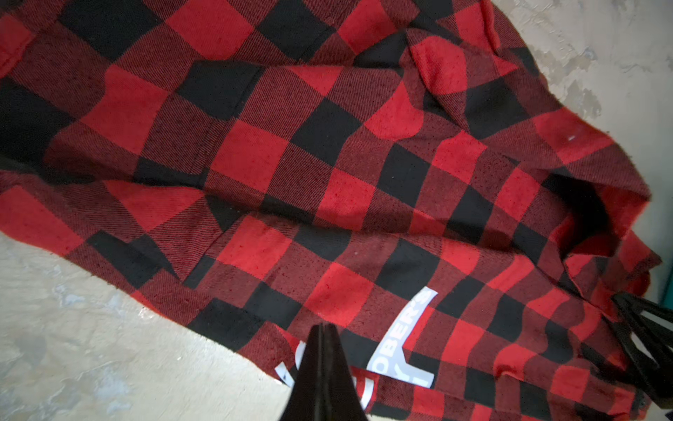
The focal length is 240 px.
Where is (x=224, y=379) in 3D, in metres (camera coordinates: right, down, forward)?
(-0.074, 0.124, 0.176)

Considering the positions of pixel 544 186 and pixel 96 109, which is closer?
pixel 96 109

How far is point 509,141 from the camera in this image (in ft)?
0.57

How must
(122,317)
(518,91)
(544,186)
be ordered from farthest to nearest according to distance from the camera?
1. (544,186)
2. (518,91)
3. (122,317)

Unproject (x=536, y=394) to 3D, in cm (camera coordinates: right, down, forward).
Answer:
(22.3, 18.6, 24.5)

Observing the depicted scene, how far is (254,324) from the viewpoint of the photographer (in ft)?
0.56

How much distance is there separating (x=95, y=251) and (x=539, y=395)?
408mm

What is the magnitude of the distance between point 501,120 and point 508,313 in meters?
0.17

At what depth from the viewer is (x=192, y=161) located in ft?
0.49

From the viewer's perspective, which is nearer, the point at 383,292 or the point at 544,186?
the point at 383,292

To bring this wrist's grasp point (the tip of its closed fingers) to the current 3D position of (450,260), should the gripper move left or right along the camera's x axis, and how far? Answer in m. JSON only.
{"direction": "right", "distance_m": 0.100}

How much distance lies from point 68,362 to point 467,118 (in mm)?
316

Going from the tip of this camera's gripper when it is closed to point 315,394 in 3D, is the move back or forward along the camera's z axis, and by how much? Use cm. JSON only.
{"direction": "back", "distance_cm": 3.4}

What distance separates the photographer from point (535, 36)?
0.778 feet

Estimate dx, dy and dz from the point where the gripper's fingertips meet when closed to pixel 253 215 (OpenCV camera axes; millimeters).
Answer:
(-45, -44, 61)

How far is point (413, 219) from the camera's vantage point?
0.20 m

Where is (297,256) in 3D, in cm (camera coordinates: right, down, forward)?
(-1.8, 3.4, 16.3)

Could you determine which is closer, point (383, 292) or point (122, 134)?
point (122, 134)

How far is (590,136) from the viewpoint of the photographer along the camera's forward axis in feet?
0.49

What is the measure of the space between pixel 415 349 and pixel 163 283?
20.3 cm

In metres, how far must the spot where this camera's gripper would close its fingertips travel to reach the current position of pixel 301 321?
0.09

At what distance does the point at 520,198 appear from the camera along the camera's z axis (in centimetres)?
23.1

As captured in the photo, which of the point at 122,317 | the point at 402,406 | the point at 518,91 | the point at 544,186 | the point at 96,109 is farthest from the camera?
the point at 544,186

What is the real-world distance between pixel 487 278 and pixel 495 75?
15.7 centimetres

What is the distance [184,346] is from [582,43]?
47.0cm

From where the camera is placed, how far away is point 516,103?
175 millimetres

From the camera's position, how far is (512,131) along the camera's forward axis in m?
0.17
